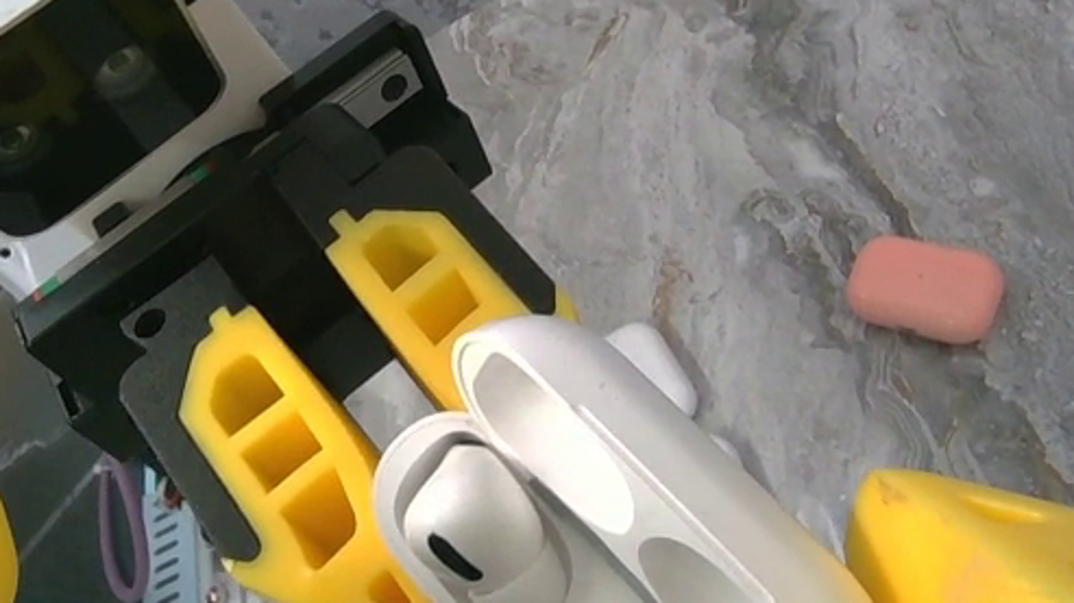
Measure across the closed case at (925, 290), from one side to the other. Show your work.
Real span: about 4.4 cm
Edge pixels: (914, 334), (937, 243)
Span in pixels = sqrt((937 - 914)^2 + (334 - 243)^2) = 94 px
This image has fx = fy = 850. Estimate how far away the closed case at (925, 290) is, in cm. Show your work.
Depth = focal length * real span / span in pixels = 850 * 4.4 / 94 = 39.8 cm
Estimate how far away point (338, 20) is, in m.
0.755
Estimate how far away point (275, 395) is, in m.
0.140
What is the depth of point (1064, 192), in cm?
39.3
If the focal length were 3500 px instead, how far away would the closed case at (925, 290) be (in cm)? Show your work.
Depth = focal length * real span / span in pixels = 3500 * 4.4 / 94 = 163.8 cm
